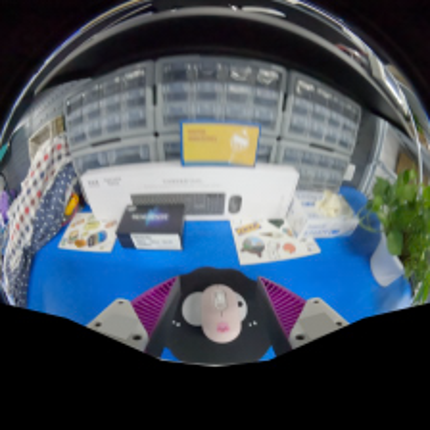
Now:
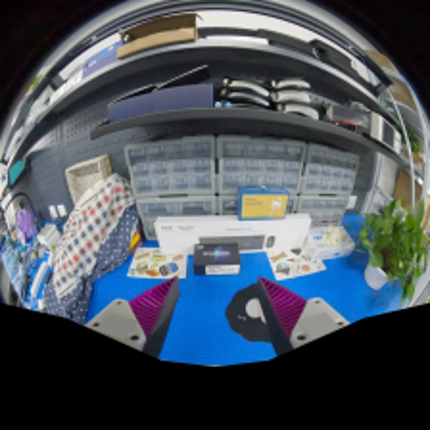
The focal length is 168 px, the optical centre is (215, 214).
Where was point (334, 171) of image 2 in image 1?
[330, 116]
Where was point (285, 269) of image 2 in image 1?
[256, 248]
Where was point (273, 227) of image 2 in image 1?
[238, 181]
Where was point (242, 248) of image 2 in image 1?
[192, 212]
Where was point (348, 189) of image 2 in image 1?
[349, 146]
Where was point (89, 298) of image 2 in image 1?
[28, 272]
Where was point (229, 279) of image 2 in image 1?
[167, 256]
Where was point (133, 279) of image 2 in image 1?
[63, 251]
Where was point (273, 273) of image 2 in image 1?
[237, 252]
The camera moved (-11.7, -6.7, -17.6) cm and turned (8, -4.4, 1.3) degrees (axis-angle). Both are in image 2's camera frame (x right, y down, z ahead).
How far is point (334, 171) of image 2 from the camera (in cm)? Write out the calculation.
Match in image 1: (330, 116)
Lens distortion: too large to triangulate
Depth ≈ 49.6 cm
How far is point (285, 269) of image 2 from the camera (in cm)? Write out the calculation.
Match in image 1: (256, 248)
Lens distortion: too large to triangulate
Depth ≈ 51.2 cm
